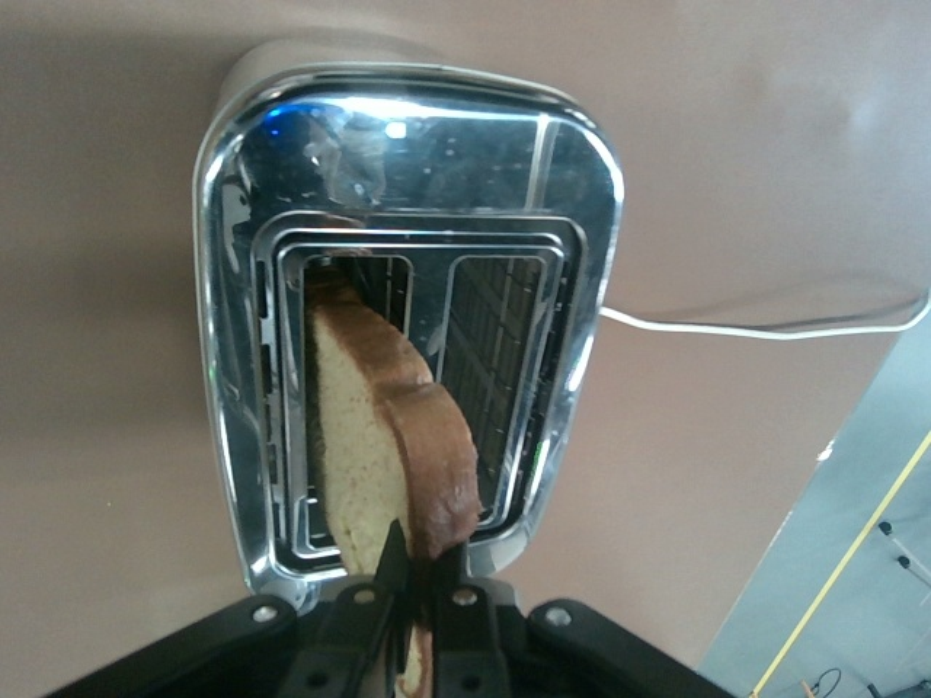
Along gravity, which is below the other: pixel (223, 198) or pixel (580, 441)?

Pixel (580, 441)

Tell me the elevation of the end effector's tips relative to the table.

About 10.1 in

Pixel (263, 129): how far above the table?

About 7.1 in

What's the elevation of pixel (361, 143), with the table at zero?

About 7.2 in

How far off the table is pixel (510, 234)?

About 7.3 in

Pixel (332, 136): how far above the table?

About 7.2 in

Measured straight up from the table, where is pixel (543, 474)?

About 7.1 in

